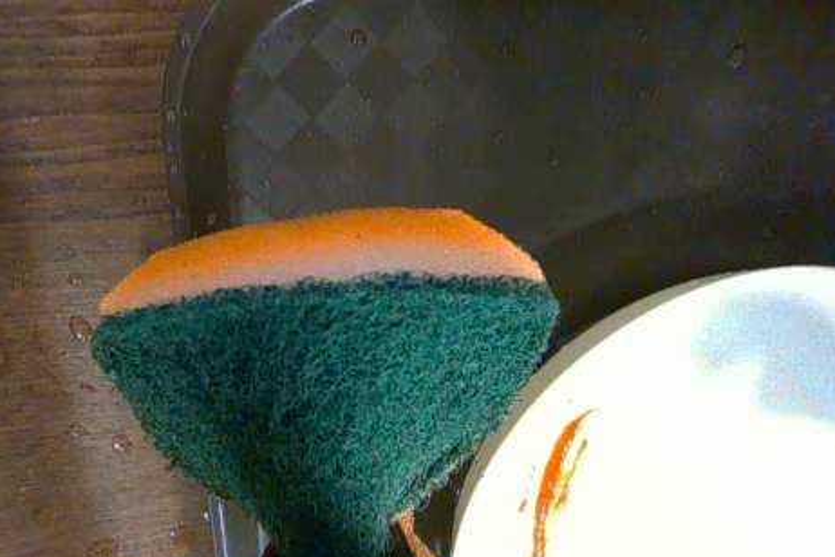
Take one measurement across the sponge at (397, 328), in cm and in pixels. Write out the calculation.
Physical size ≈ 5.0 cm
Endpoints: (208, 487), (505, 239)
Size in pixels = √((505 − 208)² + (487 − 239)²) = 387 px
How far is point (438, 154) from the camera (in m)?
0.160
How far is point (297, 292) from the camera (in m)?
0.063
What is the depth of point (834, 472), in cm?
22.1
